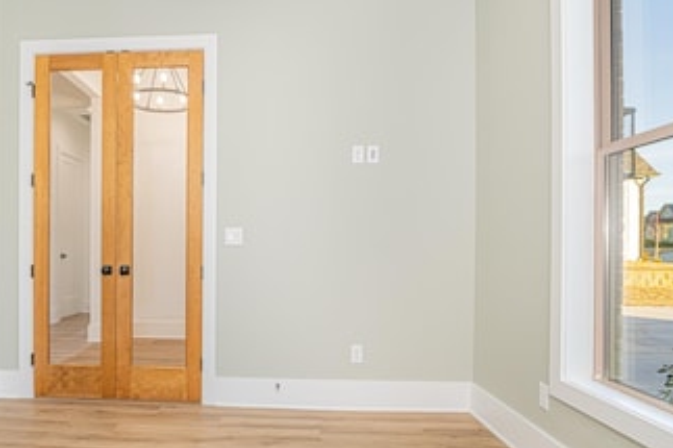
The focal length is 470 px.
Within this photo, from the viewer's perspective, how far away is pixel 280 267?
3169 millimetres

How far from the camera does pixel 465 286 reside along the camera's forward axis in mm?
3288

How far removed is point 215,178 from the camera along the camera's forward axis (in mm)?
3135

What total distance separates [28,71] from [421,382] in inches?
135

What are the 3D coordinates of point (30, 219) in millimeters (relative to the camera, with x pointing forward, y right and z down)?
(2975, -2170, -29)

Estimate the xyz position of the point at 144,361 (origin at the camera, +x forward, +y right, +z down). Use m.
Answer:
(3.05, -1.36, 0.96)

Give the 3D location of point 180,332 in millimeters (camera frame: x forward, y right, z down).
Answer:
(3102, -1118, 757)

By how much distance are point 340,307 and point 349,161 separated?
980 millimetres

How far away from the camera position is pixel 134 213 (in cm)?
308

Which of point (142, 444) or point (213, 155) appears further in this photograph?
point (213, 155)

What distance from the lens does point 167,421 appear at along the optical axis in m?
2.69

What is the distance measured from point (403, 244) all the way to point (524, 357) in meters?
0.99

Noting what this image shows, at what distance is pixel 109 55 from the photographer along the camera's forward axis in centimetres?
308

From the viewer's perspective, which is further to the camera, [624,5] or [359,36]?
[359,36]

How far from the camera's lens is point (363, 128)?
10.7 feet

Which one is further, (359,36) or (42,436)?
(359,36)

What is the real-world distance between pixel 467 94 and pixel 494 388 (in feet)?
6.10

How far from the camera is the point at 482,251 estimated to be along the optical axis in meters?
3.19

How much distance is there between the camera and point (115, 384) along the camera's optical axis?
299 centimetres

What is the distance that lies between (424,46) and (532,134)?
1078 millimetres

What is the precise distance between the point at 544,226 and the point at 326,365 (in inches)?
61.8
